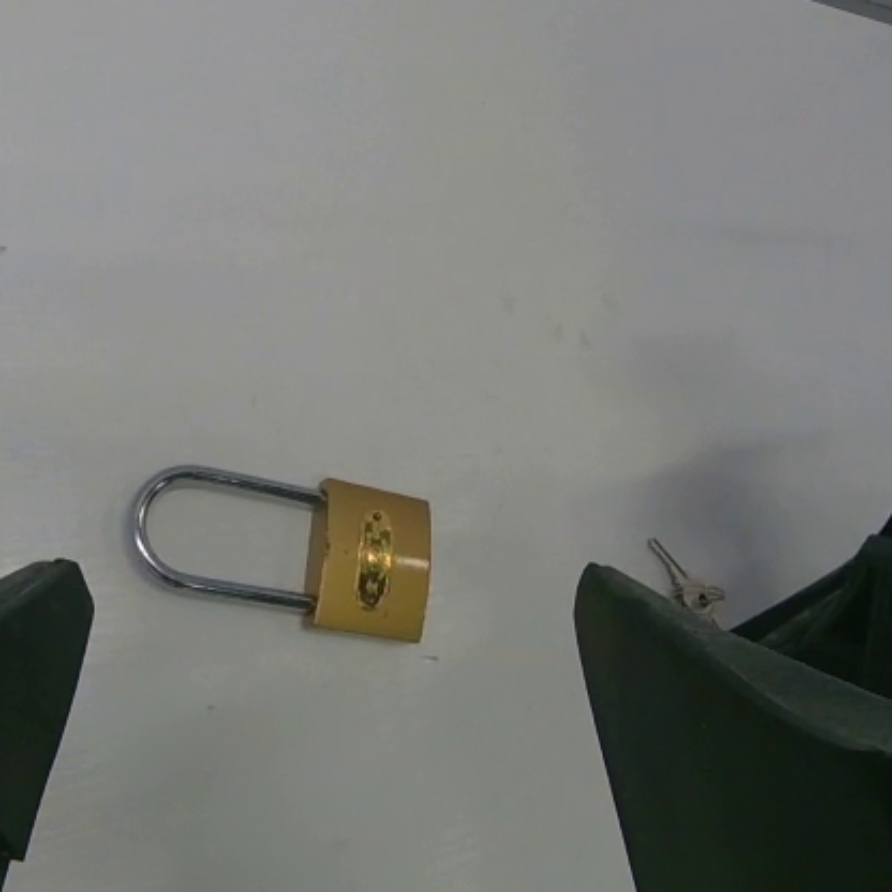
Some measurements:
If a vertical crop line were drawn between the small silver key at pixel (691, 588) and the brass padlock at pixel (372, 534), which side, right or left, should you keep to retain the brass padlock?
left

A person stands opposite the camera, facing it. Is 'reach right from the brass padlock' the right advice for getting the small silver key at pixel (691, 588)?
no

